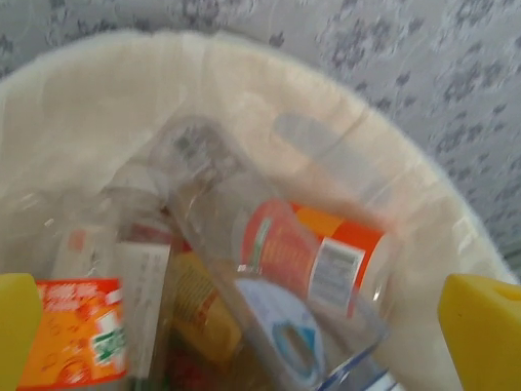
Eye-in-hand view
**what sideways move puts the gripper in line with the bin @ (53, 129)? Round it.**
Left: 8 centimeters

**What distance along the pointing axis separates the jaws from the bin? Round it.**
Approx. 10 centimeters

